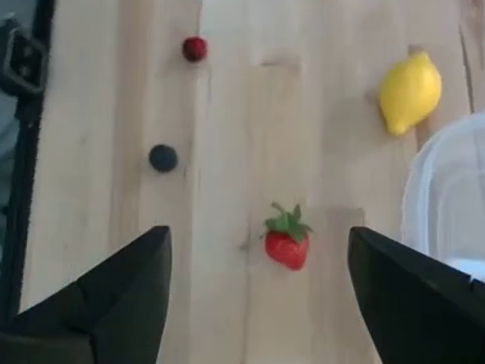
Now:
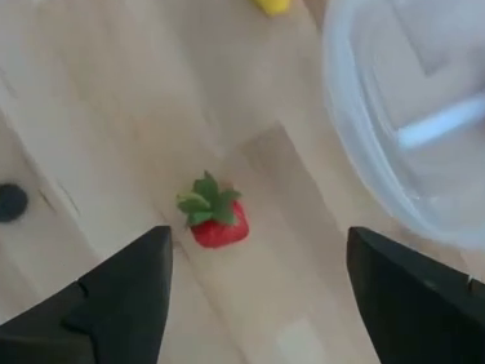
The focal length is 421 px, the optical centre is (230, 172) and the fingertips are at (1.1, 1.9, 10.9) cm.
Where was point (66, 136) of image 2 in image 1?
[222, 143]
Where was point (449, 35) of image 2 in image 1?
out of view
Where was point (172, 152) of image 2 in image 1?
[280, 185]
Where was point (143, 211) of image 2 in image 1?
[240, 210]
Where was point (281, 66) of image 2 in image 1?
[381, 170]
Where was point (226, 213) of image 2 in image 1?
[298, 235]
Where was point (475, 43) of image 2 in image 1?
out of view
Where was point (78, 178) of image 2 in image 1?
[212, 171]
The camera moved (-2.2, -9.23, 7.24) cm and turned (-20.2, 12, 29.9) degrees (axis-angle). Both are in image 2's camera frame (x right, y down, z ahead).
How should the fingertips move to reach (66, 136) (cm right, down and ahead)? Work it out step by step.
Match in image 1: (222, 143)
Lens distortion: small
Without the rotation = (222, 143) rotated by (20.2, -12, -29.9) degrees = (74, 21)
Shift in y = 21 − 136 = -115 px
Pixels from centre = 21 − 172 = -151 px
Depth = (focal length × move down − pixels from centre × move ahead) ÷ shift = (421 × (-9.23) − (-151) × 7.24) ÷ (-115) = (-3885.83 − (-1093.24)) ÷ (-115) = -2792.59 ÷ (-115) = 24.3 cm
Right of the camera = (x − centre x) × depth ÷ focal length = (66 − 230) × 24.3 ÷ 421 = -9.5 cm
Down from the camera = (y − centre y) × depth ÷ focal length = (136 − 172) × 24.3 ÷ 421 = -2.1 cm
From the fingertips = (right, down, depth) − fingertips = (-9.5, -2.1, 24.3) − (1.1, 1.9, 10.9) = (-10.6, -4.0, 13.4) cm
Is that point where the fingertips would close? no
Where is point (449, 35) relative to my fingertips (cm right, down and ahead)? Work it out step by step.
Match in image 1: out of view, so can't triangulate
Depth by eye ≈ 24.4 cm
Right of the camera ≈ 12.9 cm
Down from the camera ≈ -8.0 cm
From the fingertips = (right, down, depth) − fingertips = (12.9, -8.0, 24.4) − (1.1, 1.9, 10.9) = (11.8, -9.9, 13.5) cm
Is that point where the fingertips would close? no
